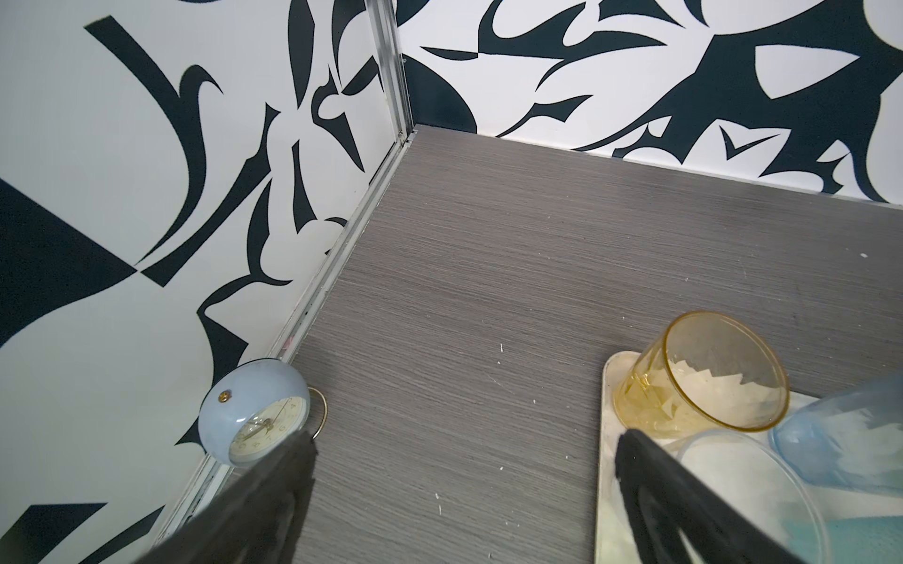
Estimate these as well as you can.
(1) How far apart are the jaw tips and the blue alarm clock at (254, 414)? Answer in inches.
Solution: 10.1
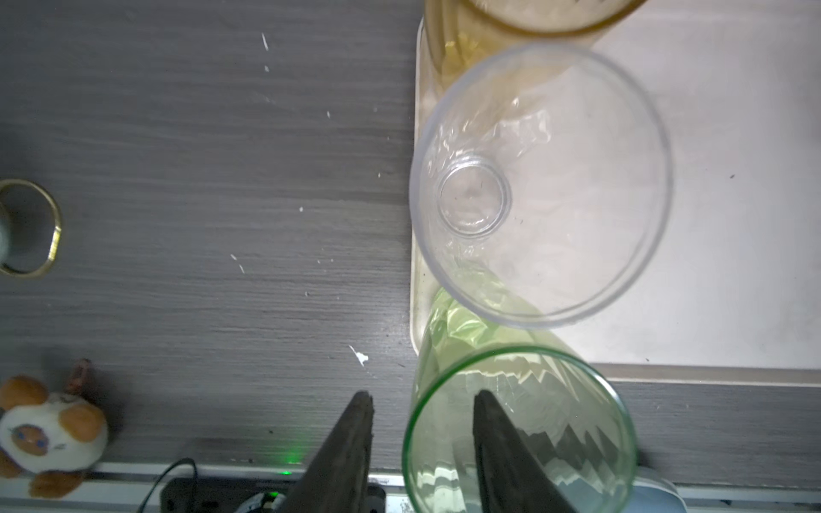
(2) How far apart are the jaw tips and the colourless tumbler at (540, 186)? Answer in inches.
Solution: 7.4
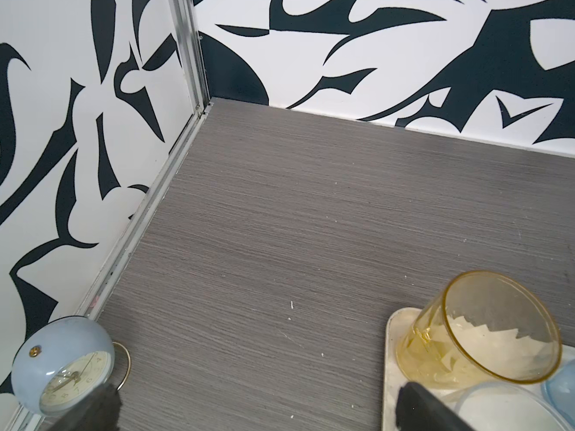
(3) How far apart are the jaw tips and the blue alarm clock at (63, 373)? Answer in inches.
Solution: 10.3
